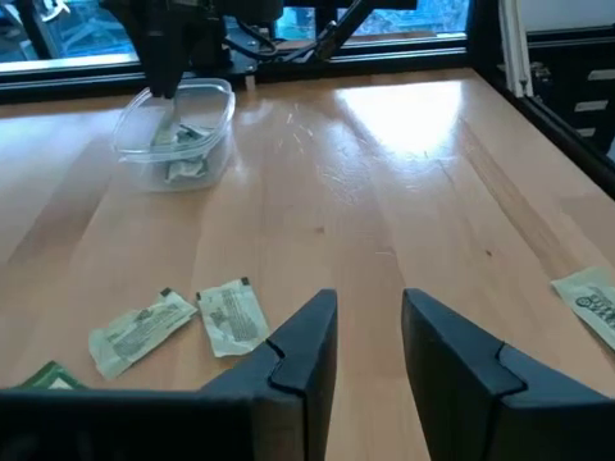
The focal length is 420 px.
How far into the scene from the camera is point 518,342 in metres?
0.229

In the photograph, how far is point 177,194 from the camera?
0.364 meters

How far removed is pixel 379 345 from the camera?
0.768 feet

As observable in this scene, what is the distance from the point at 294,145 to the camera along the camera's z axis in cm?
41.8

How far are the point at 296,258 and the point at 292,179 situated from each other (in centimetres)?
10.0

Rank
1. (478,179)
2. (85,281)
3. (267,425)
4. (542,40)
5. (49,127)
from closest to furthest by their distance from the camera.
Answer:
(267,425) < (85,281) < (478,179) < (49,127) < (542,40)

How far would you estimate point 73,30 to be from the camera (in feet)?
7.675

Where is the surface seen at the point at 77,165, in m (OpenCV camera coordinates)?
(-0.227, -0.064, 0.413)

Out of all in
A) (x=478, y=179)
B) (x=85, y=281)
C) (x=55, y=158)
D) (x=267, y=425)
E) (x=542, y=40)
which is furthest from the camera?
(x=542, y=40)

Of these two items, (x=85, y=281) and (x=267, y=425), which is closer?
(x=267, y=425)

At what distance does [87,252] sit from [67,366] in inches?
3.95

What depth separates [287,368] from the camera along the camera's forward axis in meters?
0.064

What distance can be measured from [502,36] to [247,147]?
1.091ft

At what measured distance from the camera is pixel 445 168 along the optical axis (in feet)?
1.221

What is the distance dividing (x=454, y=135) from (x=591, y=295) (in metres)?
0.220

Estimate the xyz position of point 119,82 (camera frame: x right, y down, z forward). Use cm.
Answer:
(-24.3, -19.2, 54.2)

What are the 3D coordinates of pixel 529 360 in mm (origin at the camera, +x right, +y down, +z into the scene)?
(36, 21, 66)

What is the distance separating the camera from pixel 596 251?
0.922 feet

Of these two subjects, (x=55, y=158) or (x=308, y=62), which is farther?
(x=308, y=62)

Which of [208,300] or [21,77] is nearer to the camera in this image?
[208,300]

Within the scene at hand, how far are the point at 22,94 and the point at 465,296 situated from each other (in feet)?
1.939

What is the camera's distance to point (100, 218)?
0.343 metres

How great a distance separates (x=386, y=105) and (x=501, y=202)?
20.5cm
